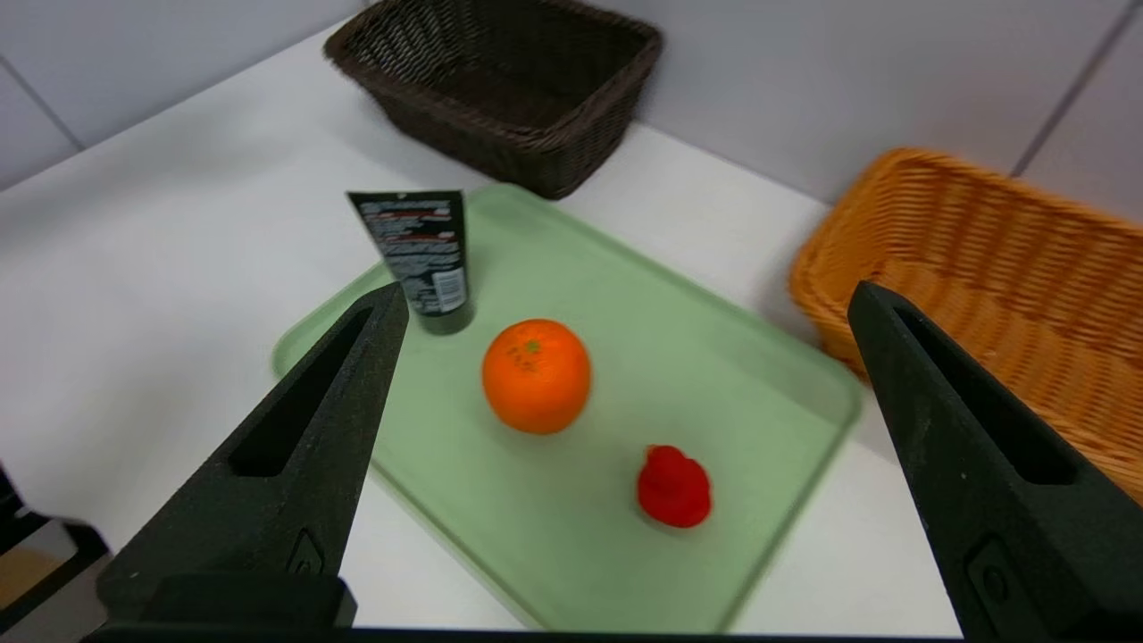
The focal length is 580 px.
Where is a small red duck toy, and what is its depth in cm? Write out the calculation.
Location: (672, 488)
Opposite edges: (638, 476), (710, 498)
Size in the image = sqrt((710 - 638)^2 + (498 - 476)^2) = 75 px
Actual size ≈ 4.5 cm
Distance from the camera = focal length * actual size / size in the image = 580 * 4.5 / 75 = 34.8 cm
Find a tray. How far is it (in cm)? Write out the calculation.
Location: (712, 387)
Opposite edges: (501, 596), (678, 277)
Size in the image = sqrt((678 - 501)^2 + (596 - 277)^2) = 365 px
Actual size ≈ 27.3 cm
Distance from the camera = focal length * actual size / size in the image = 580 * 27.3 / 365 = 43.4 cm
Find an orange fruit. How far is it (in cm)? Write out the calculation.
Location: (538, 364)
Opposite edges: (536, 319), (536, 433)
Size in the image = 433 - 319 = 114 px
Actual size ≈ 7.3 cm
Distance from the camera = focal length * actual size / size in the image = 580 * 7.3 / 114 = 37.1 cm
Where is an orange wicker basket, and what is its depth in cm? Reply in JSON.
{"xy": [1013, 264], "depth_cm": 42.6}
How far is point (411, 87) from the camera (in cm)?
49.6
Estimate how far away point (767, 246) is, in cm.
50.5
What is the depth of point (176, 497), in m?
0.069
